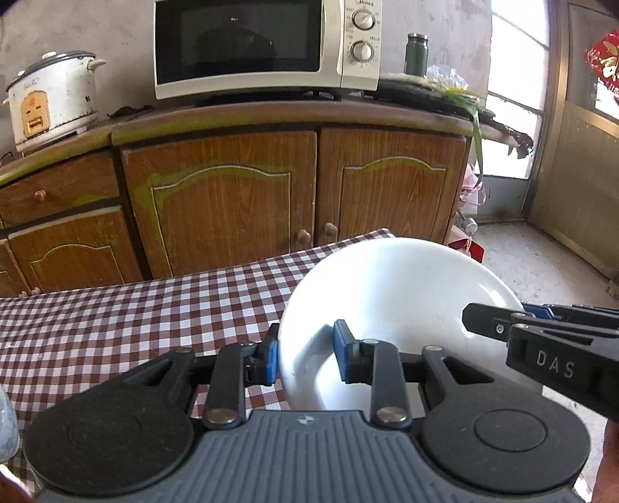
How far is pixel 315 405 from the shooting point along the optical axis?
12.1 centimetres

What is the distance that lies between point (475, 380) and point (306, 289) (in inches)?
3.64

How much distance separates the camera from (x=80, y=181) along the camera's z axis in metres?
0.417

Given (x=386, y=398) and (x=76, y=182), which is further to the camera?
(x=76, y=182)

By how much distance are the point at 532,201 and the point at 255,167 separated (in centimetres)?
209.1

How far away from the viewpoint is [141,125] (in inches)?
15.63

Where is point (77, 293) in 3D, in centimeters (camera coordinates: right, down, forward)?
(-43.8, 5.7, 41.3)

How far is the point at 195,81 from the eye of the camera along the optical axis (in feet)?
1.439

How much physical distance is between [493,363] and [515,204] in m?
2.124

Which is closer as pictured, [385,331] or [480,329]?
[480,329]

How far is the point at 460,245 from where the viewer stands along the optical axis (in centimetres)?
96.9

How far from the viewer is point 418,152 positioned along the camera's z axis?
558mm

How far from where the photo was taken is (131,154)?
1.378 ft

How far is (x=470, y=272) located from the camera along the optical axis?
0.534 ft

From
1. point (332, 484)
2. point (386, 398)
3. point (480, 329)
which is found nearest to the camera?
point (332, 484)

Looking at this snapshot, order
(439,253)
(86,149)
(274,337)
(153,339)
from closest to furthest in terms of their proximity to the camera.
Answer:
1. (274,337)
2. (439,253)
3. (153,339)
4. (86,149)

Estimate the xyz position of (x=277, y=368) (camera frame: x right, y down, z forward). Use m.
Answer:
(-0.013, 0.044, 0.115)

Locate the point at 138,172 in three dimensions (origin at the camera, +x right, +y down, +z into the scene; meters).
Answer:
(-0.313, -0.166, 0.444)

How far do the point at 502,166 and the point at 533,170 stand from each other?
1.215 feet

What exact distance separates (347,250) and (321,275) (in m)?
0.024

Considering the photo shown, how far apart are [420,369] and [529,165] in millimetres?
2264

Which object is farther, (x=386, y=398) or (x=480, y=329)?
(x=480, y=329)

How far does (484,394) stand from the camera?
0.198 ft
